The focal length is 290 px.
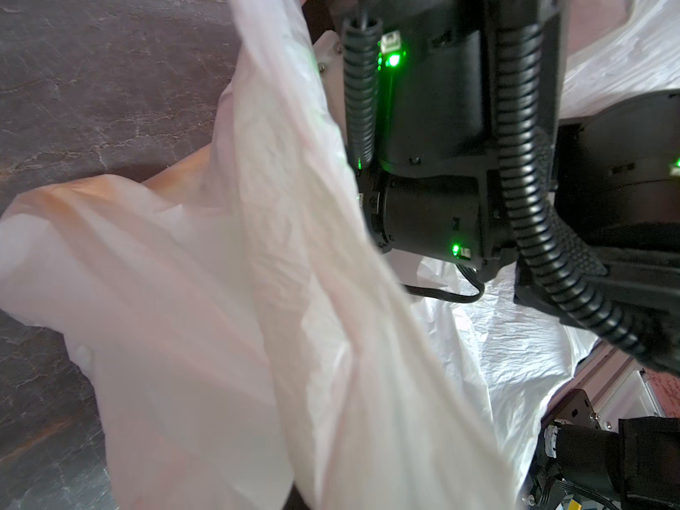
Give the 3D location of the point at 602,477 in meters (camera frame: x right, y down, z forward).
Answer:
(0.258, 0.204, 0.290)

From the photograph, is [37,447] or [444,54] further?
[37,447]

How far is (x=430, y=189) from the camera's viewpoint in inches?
5.29

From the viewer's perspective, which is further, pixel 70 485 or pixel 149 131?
pixel 149 131

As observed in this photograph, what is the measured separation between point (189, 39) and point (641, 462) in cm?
58.0

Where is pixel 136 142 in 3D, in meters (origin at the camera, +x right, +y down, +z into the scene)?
(-0.180, -0.093, 0.247)

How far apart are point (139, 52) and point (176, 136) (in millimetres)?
88

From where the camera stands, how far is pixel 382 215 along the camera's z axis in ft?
0.502

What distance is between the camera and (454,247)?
136 millimetres

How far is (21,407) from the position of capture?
0.176 m

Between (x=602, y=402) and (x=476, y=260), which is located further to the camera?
(x=602, y=402)

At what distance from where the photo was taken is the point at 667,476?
0.251 meters

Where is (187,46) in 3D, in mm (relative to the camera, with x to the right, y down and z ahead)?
(-160, -205, 294)

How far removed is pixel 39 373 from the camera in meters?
0.183

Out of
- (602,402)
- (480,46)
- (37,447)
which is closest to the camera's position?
(480,46)

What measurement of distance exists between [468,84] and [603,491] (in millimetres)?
396

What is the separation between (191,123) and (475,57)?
0.272m

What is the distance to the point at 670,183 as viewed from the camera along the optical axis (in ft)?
0.307

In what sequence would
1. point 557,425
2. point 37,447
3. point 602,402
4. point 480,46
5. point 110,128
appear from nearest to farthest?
point 480,46
point 37,447
point 110,128
point 557,425
point 602,402

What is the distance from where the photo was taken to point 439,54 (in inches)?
3.43

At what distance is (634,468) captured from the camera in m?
0.267

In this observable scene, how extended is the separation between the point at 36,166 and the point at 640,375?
0.863 metres
